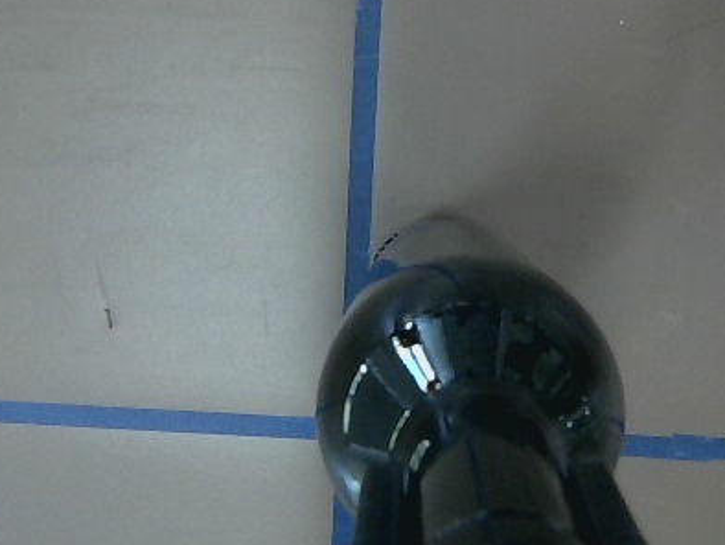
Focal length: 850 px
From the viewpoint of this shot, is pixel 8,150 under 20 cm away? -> no
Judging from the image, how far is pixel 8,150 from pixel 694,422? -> 0.308 m
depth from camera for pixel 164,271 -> 0.362 m
